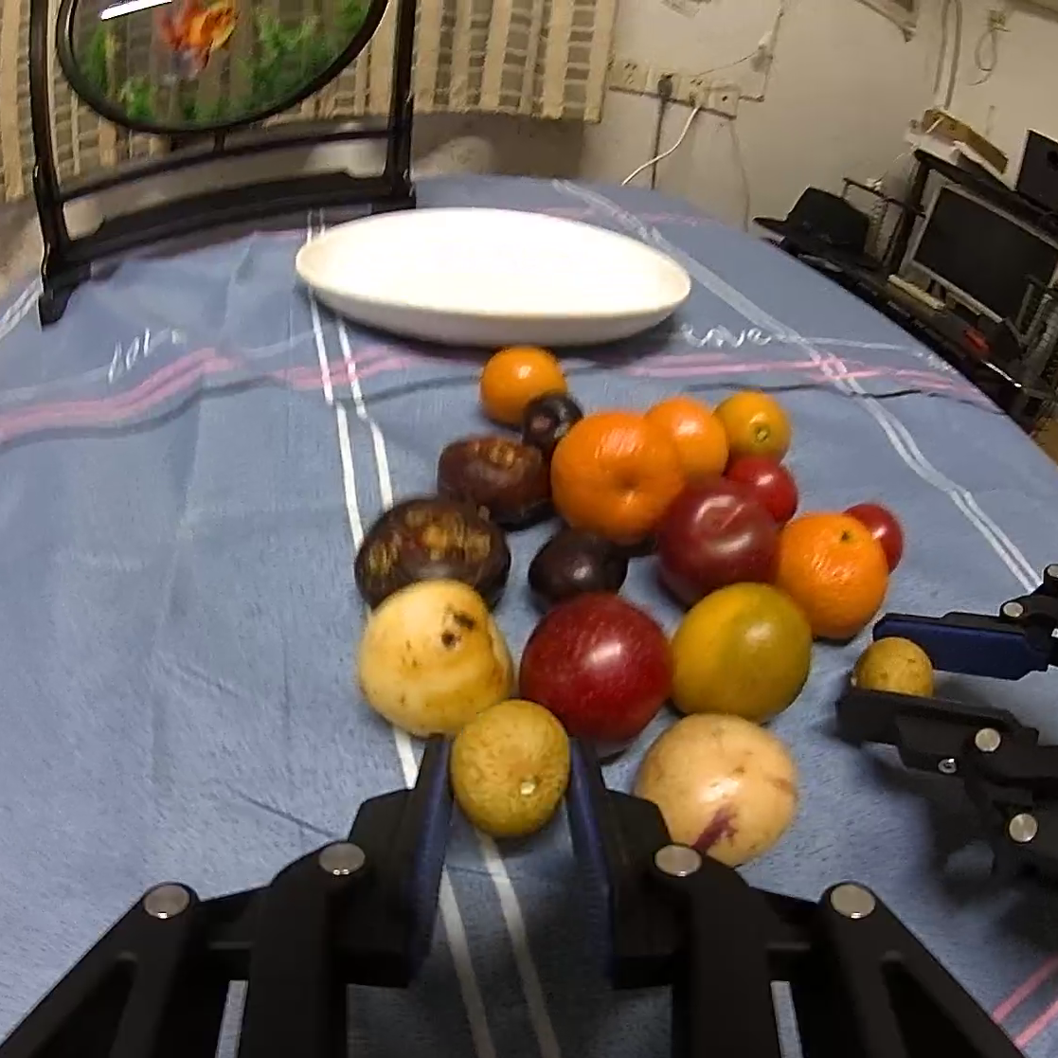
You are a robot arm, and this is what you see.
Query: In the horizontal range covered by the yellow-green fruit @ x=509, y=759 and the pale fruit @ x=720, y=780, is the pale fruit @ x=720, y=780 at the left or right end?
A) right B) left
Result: A) right
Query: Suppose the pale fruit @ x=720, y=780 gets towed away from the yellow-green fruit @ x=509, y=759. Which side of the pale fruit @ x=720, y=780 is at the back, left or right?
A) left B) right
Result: A) left
